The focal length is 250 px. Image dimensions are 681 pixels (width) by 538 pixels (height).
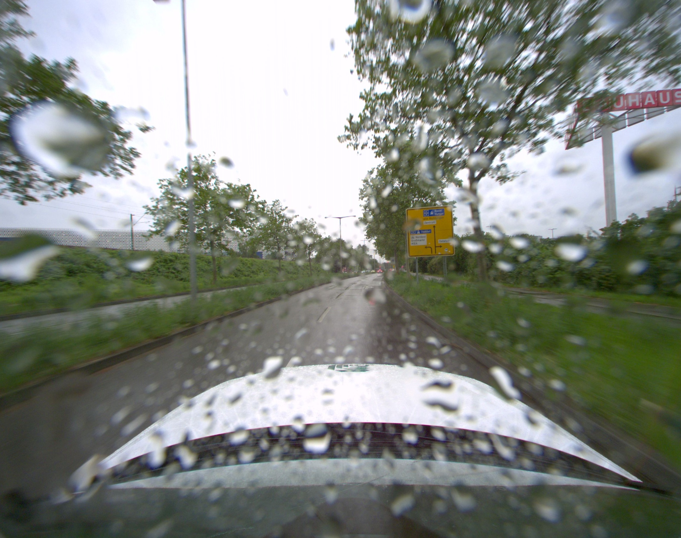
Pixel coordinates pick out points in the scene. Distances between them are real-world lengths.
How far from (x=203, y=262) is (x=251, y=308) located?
44.3 meters

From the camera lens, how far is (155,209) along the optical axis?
22.0m

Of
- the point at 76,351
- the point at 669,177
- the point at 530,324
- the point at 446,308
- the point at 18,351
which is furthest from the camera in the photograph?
the point at 669,177

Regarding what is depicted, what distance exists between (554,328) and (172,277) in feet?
142

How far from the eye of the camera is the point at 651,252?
32.8ft

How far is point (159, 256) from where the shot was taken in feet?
135

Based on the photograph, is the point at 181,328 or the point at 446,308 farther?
the point at 446,308

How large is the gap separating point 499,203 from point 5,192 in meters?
25.0

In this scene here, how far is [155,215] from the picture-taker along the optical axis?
2368cm

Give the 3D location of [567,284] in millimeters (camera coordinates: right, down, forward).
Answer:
(11399, 865, 13062)

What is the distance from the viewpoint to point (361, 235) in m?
16.9

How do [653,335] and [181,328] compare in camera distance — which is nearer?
[653,335]

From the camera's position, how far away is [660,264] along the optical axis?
9.72 metres

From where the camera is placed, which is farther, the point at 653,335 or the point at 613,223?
the point at 613,223

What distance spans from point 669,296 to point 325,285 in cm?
1917

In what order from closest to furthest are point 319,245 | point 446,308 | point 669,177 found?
point 446,308 → point 669,177 → point 319,245

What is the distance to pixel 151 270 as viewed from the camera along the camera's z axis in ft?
119

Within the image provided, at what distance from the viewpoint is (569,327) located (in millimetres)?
4382

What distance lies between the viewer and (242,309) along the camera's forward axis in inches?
359

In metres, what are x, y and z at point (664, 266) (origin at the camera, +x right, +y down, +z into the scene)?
(12.24, -0.05, 9.77)

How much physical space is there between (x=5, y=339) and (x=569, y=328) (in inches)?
347

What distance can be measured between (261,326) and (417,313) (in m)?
4.89

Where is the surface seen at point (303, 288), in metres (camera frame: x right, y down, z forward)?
(-2.96, 1.48, 18.15)
